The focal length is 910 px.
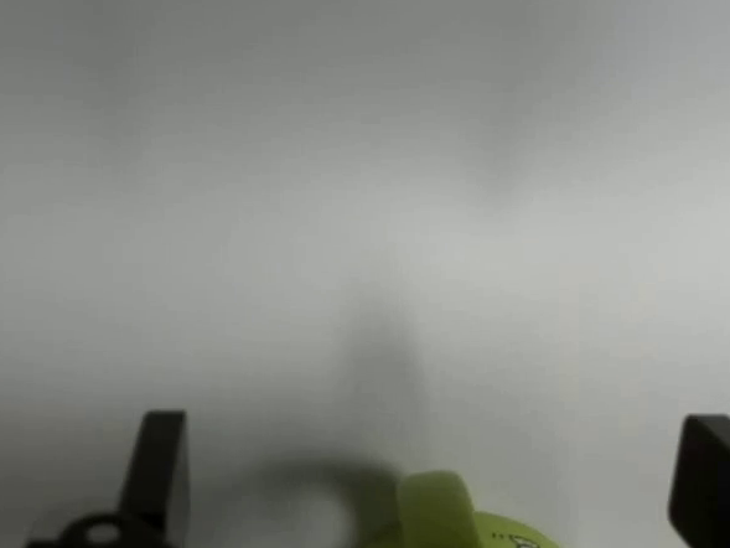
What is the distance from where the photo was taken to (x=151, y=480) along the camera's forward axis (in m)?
0.127

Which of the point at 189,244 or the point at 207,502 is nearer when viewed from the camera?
the point at 189,244

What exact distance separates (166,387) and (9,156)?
7.8 centimetres

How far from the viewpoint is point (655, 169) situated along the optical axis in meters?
0.250

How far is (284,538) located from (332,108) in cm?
13.3

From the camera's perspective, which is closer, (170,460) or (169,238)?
(170,460)

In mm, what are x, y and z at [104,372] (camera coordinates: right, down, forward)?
(-76, 29, 257)

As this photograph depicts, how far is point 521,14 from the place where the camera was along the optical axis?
0.770 feet

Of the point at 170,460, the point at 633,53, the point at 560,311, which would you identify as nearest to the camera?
the point at 170,460

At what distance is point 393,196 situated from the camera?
0.810ft

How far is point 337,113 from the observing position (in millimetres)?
239

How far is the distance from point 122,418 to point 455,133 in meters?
0.125

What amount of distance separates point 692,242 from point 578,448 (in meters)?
0.067

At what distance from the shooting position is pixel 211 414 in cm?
26.4

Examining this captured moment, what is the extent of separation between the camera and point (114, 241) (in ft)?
0.805

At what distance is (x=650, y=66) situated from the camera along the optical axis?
24.1cm

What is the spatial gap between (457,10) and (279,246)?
2.95 inches

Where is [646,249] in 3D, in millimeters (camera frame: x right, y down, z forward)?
(75, -6, 257)

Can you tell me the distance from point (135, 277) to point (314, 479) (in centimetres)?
8.2

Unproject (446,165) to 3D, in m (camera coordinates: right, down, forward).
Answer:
(0.021, -0.028, 0.245)

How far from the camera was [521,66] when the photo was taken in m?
0.238

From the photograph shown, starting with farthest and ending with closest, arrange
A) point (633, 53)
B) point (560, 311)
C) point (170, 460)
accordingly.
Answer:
point (560, 311)
point (633, 53)
point (170, 460)

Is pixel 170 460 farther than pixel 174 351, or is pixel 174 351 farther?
pixel 174 351
